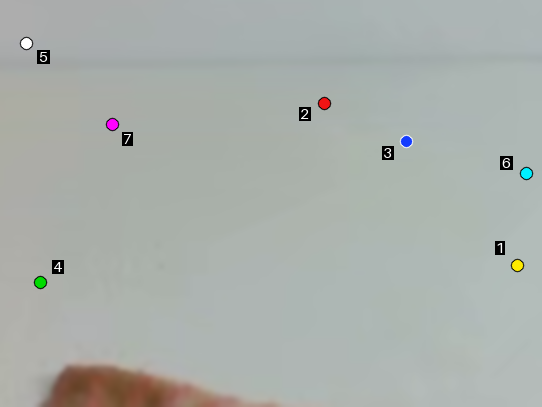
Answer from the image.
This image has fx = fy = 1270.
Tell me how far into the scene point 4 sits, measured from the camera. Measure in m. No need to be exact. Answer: 0.49
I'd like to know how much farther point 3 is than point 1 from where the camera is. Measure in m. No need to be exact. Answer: 0.09
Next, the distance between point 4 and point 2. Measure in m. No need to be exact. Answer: 0.19
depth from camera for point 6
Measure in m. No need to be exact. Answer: 0.57
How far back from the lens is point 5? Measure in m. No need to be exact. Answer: 0.68
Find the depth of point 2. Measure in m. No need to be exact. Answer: 0.63
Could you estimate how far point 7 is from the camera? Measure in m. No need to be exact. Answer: 0.60
